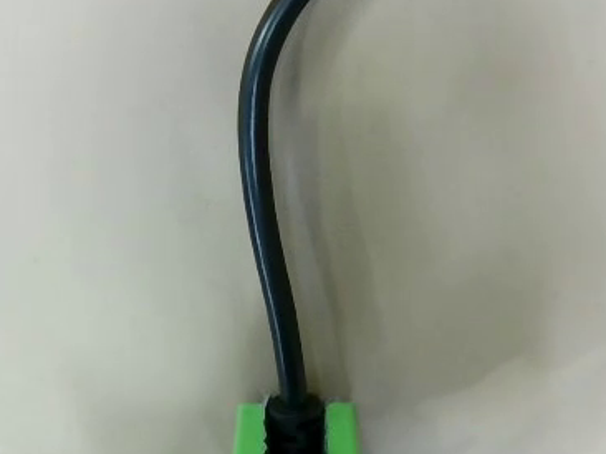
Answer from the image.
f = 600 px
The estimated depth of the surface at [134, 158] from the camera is 13.7 cm.
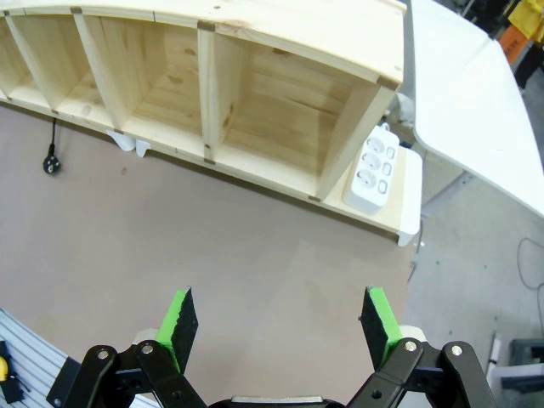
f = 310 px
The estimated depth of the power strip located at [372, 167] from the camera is 53.4 cm.
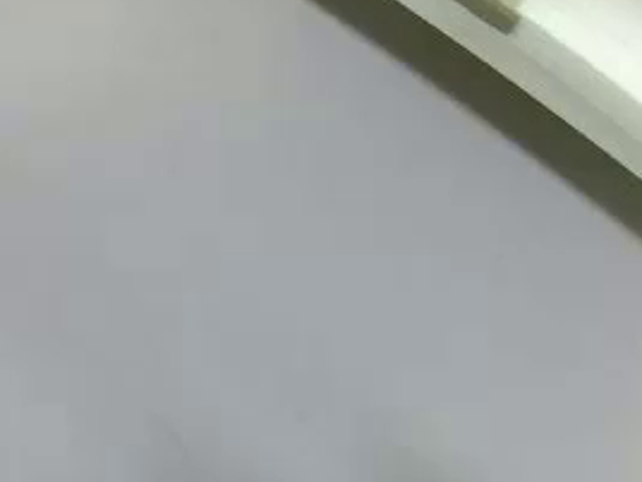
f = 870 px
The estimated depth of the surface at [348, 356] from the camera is 25.5 cm.
